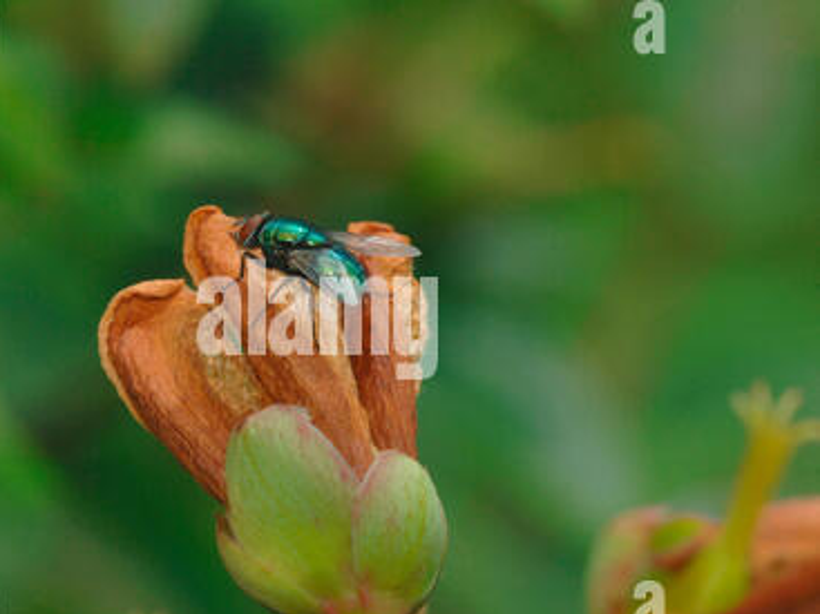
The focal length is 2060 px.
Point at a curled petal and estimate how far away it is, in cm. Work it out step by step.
Position in the image: (284, 369)
Opposite edges: (188, 217), (369, 463)
Span in pixels = sqrt((369 - 188)**2 + (463 - 217)**2) = 305 px
True span ~ 1.6 cm
Distance = focal length * true span / span in pixels = 2060 * 1.6 / 305 = 10.8 cm
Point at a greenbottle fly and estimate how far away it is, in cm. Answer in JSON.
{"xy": [316, 253], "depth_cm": 11.3}
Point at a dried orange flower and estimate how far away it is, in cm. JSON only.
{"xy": [289, 436], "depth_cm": 10.2}
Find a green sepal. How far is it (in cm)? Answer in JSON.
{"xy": [289, 505], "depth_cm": 10.2}
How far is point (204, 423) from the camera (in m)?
0.106
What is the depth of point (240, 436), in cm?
10.3
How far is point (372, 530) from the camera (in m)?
0.102
